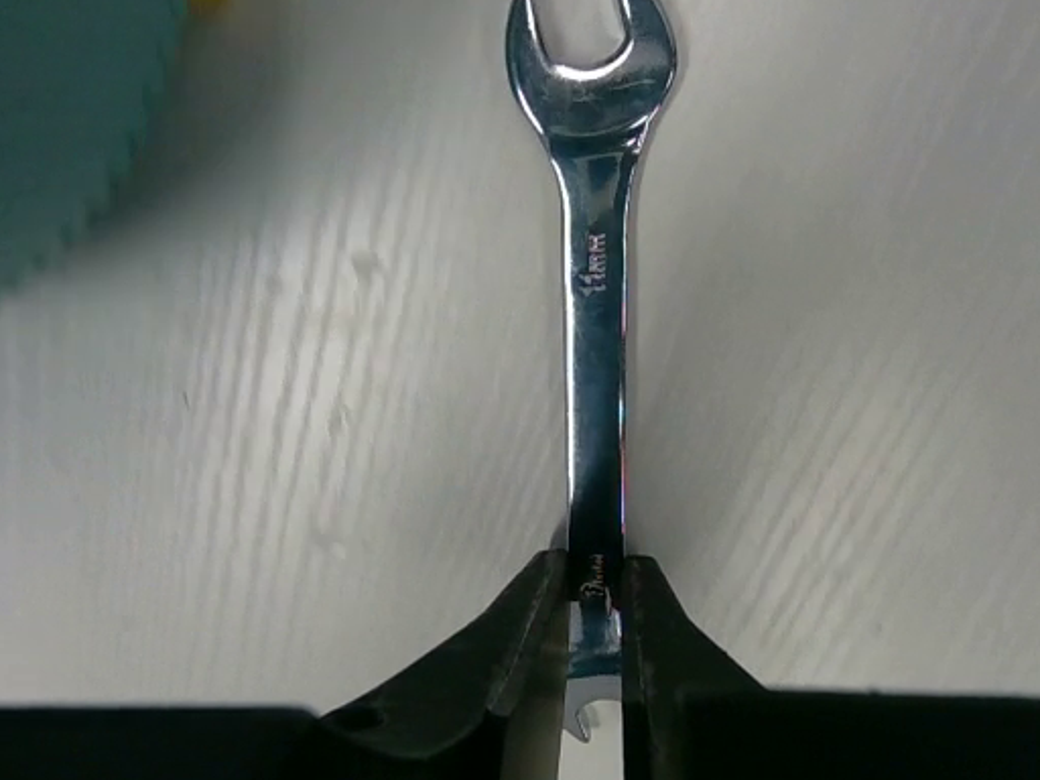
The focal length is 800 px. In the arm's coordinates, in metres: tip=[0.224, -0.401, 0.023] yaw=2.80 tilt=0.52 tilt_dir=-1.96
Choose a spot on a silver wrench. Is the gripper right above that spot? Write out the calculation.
Silver wrench: pixel (594, 287)
Spot straight below the gripper: (592, 572)
Offset right in the image ≈ 0.001 m
Offset up in the image ≈ 0.053 m
Image right, in the arm's axes = (cos(yaw), sin(yaw)) = (cos(2.80), sin(2.80)) = (-0.942, 0.335)
Image up, in the arm's axes = (-sin(yaw), cos(yaw)) = (-0.335, -0.942)
Move = offset right * image right + offset up * image up = 0.001 * (-0.942, 0.335) + 0.053 * (-0.335, -0.942) = (-0.019, -0.050) m
Target = tip + move = (0.224, -0.401) + (-0.019, -0.050) = (0.205, -0.451) m
Length of the move = sqrt((-0.019)^2 + (-0.050)^2) = 0.053 m
Lined up (within 0.02 m)? 0.053 >= 0.02, so no
